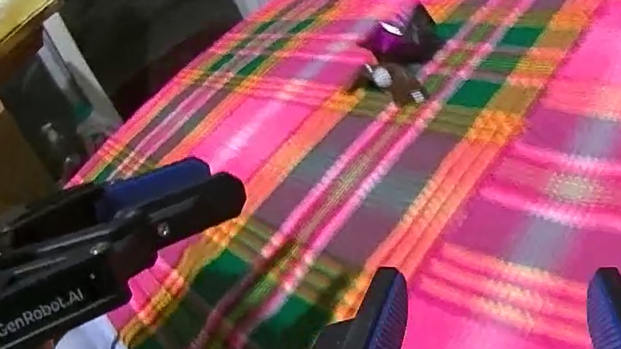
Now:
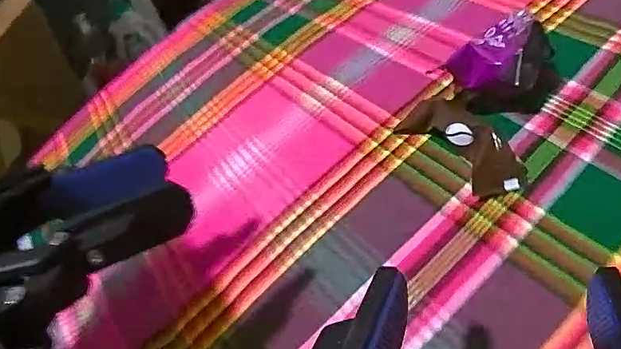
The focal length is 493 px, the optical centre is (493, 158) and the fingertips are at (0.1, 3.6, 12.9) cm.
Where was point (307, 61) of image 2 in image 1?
[274, 76]
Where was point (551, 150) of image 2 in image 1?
[439, 77]
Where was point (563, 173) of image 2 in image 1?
[449, 84]
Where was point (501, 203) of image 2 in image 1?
[412, 106]
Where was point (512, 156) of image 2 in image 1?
[416, 82]
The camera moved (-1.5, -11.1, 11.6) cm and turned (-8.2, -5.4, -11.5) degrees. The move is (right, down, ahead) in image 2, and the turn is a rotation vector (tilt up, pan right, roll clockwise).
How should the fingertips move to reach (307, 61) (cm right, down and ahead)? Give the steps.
Match in image 1: (274, 76)
Lens distortion: too large to triangulate
Depth by eye: about 32.0 cm
Right of the camera: about -12.9 cm
Down from the camera: about -6.8 cm
Offset = (right, down, depth) - fingertips = (-12.9, -6.8, 32.0) - (0.1, 3.6, 12.9) = (-13.0, -10.4, 19.1) cm
Between the fingers? no
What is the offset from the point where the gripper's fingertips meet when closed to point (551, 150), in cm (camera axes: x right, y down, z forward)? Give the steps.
Match in image 1: (439, 77)
Lens distortion: small
With the camera's turn undone = (439, 77) rotated by (8.2, 5.4, 11.5) degrees = (509, -2)
Shift in y = -2 - 150 = -152 px
Pixels from centre = -2 - 158 = -160 px
Depth = (focal length * move down - pixels from centre * move ahead) / shift = (493 * (-11.1) - (-160) * 11.6) / (-152) = (-5472.3 - (-1856)) / (-152) = -3616.3 / (-152) = 23.8 cm
Right of the camera = (x - centre x) * depth / focal length = (551 - 493) * 23.8 / 493 = 2.8 cm
Down from the camera = (y - centre y) * depth / focal length = (150 - 158) * 23.8 / 493 = -0.4 cm
Offset = (right, down, depth) - fingertips = (2.8, -0.4, 23.8) - (0.1, 3.6, 12.9) = (2.7, -4.0, 10.9) cm
Between the fingers? no
